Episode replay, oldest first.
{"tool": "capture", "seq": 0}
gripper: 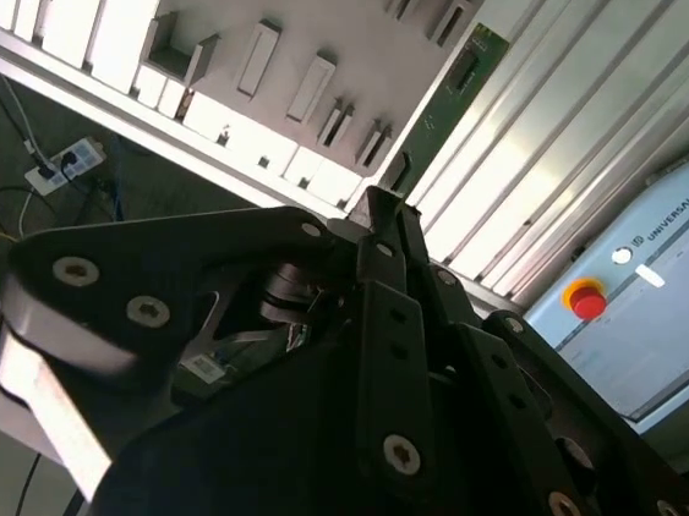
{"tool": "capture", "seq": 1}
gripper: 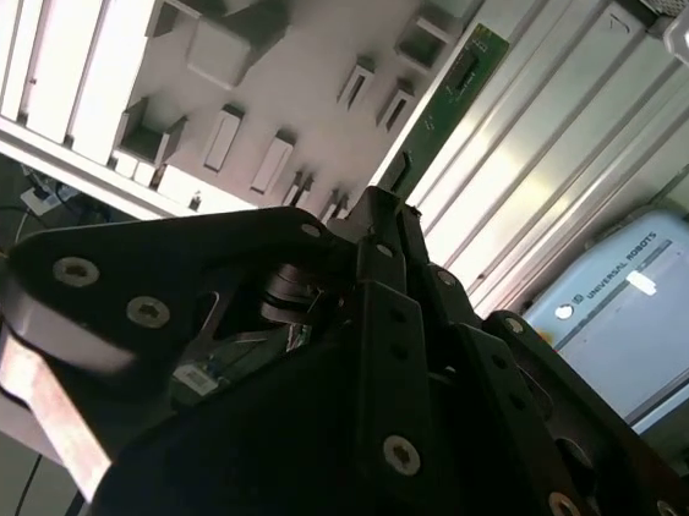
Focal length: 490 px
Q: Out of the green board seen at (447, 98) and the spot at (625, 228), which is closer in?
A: the green board seen at (447, 98)
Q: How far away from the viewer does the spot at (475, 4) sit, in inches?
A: 13.8 inches
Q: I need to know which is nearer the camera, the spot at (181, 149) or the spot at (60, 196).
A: the spot at (181, 149)
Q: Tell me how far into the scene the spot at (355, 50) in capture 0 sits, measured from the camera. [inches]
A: 14.4 inches
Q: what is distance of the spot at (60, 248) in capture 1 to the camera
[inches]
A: 3.0 inches
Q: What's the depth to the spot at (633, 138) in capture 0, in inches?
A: 15.8 inches
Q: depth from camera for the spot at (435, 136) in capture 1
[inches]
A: 6.2 inches
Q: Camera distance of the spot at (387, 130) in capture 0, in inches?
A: 15.6 inches
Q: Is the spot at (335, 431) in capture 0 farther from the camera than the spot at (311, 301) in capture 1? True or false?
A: false
